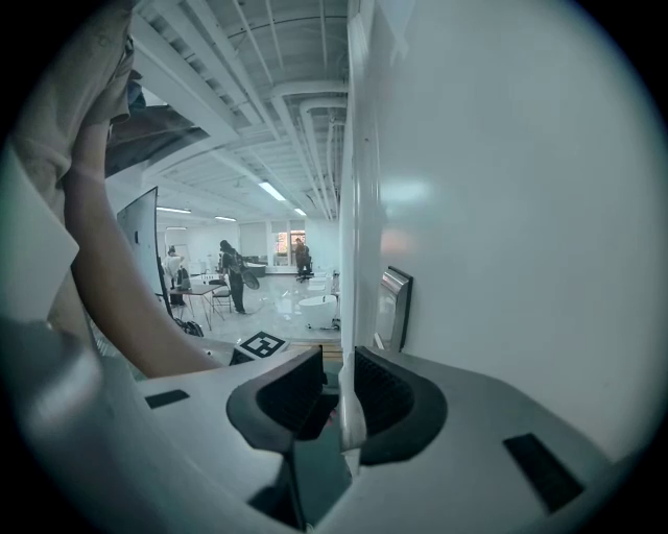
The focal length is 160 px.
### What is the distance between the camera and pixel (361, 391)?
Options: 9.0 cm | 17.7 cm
9.0 cm

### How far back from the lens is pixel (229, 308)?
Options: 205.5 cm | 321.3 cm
321.3 cm

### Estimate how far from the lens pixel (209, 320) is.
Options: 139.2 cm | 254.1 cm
254.1 cm

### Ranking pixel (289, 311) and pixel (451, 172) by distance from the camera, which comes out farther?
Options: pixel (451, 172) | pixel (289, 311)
pixel (289, 311)

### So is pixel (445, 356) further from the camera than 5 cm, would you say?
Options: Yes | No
Yes

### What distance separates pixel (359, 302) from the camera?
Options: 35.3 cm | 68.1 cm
35.3 cm

